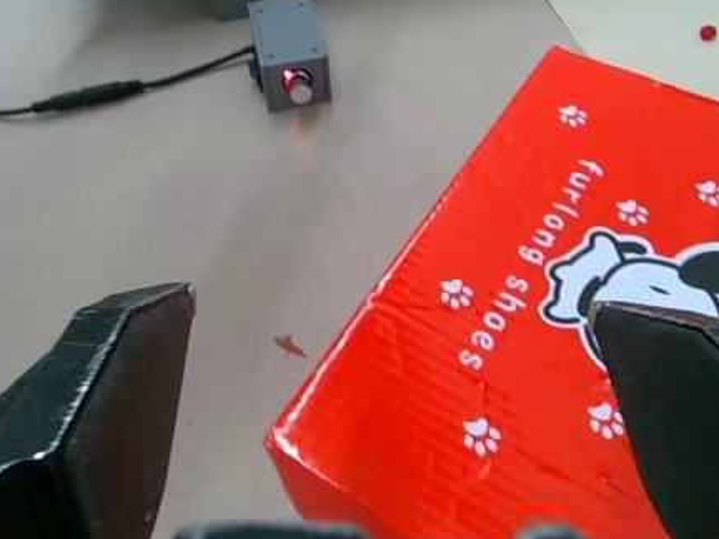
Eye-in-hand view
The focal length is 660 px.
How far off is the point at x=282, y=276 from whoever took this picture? 31.6cm
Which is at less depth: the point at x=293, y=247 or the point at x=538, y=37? the point at x=293, y=247
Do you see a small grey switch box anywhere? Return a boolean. true
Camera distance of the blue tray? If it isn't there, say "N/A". N/A
